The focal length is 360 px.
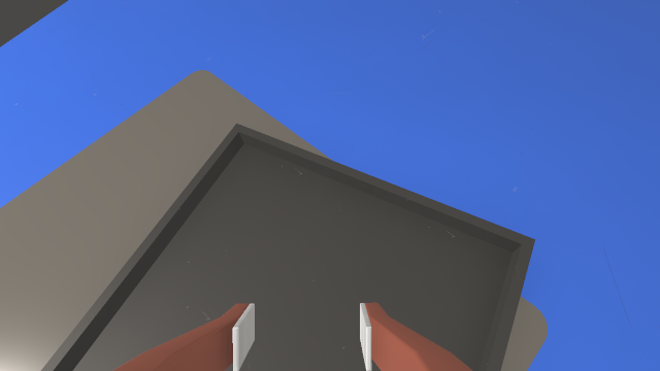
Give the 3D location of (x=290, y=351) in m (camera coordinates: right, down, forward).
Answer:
(-0.019, 0.078, 0.168)

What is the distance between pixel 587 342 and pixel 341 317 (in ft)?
0.367

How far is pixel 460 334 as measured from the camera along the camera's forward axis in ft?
0.547

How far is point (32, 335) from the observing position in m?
0.185

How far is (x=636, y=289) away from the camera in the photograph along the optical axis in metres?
0.174

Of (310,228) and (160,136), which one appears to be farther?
(160,136)

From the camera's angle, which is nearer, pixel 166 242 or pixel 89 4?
pixel 166 242

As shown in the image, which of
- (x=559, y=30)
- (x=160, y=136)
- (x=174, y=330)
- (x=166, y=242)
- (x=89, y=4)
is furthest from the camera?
(x=89, y=4)

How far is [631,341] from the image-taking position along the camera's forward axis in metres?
0.163

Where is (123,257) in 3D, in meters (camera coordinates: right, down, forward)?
(-0.116, 0.040, 0.202)

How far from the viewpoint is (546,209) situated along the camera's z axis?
0.197 meters

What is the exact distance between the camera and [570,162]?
0.211m

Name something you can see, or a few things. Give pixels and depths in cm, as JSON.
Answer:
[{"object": "tray", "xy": [305, 267], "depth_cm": 18.8}]

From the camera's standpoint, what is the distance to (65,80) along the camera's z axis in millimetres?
281

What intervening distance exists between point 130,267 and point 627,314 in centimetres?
24.1

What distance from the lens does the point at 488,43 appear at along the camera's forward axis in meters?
0.265

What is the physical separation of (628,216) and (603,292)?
0.047 meters

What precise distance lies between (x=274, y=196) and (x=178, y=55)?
6.25 inches
